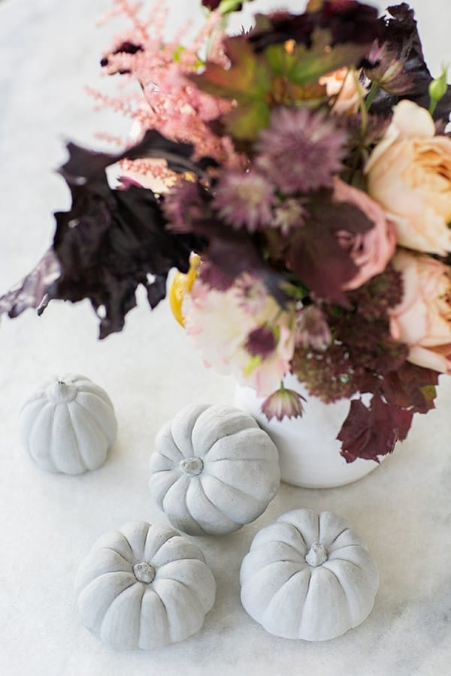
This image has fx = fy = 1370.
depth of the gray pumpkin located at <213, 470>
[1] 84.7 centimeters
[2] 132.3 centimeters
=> 1
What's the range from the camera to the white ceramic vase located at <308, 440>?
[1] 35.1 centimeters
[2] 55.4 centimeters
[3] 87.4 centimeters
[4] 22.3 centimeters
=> 3
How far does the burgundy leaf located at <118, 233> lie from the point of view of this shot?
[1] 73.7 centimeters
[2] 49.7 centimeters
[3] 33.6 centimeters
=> 1
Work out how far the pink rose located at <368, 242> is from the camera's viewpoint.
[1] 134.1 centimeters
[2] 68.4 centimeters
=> 2
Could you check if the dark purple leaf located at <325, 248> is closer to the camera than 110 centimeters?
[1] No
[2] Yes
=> 2
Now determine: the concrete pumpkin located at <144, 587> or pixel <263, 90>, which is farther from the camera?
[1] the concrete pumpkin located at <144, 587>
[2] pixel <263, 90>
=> 1
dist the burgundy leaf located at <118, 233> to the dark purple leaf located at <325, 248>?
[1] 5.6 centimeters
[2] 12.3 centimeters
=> 2
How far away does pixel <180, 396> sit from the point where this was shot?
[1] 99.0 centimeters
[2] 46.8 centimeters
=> 1
